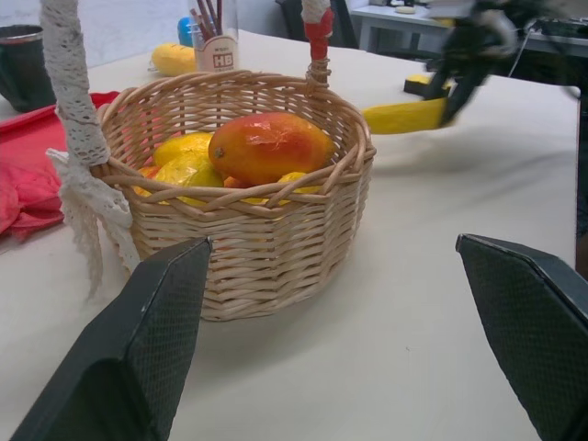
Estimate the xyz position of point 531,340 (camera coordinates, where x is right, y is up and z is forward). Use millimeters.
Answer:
(47, -23, 71)

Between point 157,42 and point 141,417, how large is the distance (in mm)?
830

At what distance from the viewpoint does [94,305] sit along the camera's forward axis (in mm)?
247

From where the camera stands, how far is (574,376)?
6.1cm

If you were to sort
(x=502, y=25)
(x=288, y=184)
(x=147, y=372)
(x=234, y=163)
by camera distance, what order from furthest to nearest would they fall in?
(x=502, y=25)
(x=234, y=163)
(x=288, y=184)
(x=147, y=372)

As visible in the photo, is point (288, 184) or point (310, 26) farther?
point (310, 26)

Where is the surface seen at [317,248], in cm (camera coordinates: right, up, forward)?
(1.3, -1.5, 21.0)

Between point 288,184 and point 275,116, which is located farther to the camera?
point 275,116

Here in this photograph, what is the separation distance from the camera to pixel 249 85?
32.9 centimetres

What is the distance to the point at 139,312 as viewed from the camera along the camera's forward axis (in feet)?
0.201

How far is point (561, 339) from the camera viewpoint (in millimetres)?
63

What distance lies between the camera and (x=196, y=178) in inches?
9.54

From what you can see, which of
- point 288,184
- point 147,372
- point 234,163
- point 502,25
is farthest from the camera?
point 502,25

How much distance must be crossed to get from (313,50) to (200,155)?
110 millimetres

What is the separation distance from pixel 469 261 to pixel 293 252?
0.384ft

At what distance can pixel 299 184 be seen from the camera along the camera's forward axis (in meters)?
0.174

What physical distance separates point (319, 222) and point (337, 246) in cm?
3.3

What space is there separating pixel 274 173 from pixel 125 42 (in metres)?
0.634

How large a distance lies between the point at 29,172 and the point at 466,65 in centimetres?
43.3

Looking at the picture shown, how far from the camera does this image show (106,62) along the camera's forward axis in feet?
2.235

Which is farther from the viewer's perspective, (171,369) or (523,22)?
(523,22)

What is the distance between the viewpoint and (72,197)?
0.570ft

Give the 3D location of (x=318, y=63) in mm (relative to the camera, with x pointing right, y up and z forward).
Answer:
(17, 114, 260)
